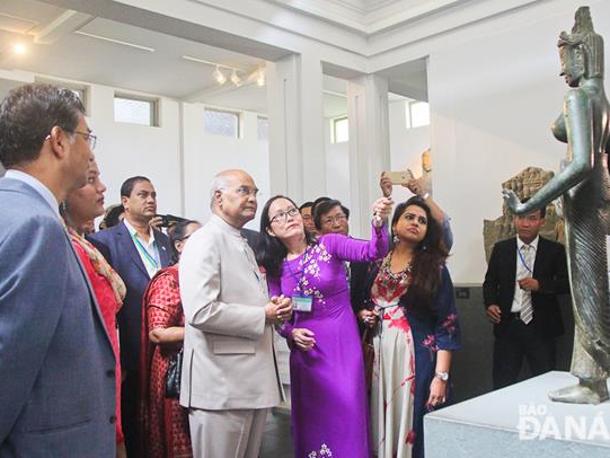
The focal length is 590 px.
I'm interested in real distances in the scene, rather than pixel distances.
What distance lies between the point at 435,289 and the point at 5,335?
6.37ft

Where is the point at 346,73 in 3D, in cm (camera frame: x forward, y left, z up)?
(572, -41, 151)

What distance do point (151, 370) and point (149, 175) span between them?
7920mm

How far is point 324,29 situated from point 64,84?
547 centimetres

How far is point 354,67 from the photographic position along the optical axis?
562cm

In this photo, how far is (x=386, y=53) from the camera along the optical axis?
562cm

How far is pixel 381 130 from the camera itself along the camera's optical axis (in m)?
5.89

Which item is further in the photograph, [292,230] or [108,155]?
[108,155]

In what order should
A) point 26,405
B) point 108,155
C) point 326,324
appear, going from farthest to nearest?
point 108,155 > point 326,324 > point 26,405

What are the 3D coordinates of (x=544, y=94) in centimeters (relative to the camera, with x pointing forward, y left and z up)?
(452, -186, 105)

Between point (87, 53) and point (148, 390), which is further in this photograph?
point (87, 53)

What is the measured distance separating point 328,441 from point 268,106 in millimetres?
3470

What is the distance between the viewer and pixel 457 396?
4417mm

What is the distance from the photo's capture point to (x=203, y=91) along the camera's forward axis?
32.9 ft

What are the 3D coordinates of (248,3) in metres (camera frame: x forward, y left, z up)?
(4.73, 0.45, 1.81)

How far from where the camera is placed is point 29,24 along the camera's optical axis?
690 centimetres

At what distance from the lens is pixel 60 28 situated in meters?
6.92

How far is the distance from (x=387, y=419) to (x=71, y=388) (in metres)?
1.75

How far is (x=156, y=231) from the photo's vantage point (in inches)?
127

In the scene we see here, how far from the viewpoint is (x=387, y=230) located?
2584mm

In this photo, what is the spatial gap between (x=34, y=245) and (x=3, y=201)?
0.47 ft

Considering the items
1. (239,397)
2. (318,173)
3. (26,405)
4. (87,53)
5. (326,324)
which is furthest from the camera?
(87,53)

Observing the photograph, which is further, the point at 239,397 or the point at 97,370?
the point at 239,397
